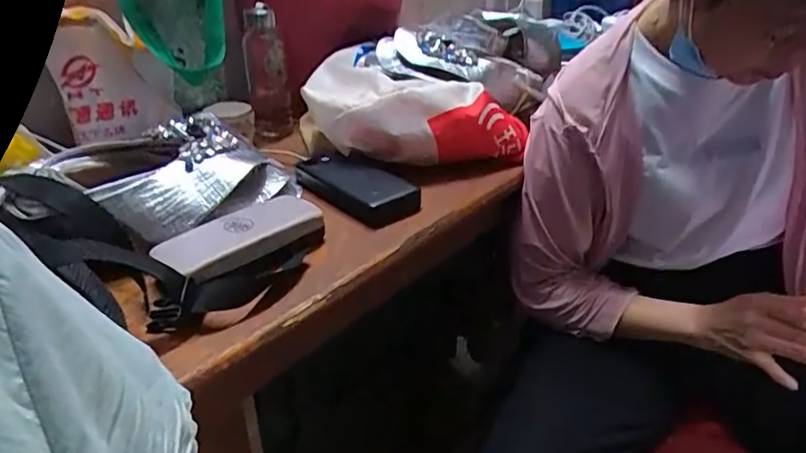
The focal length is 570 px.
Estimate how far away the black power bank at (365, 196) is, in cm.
65.5
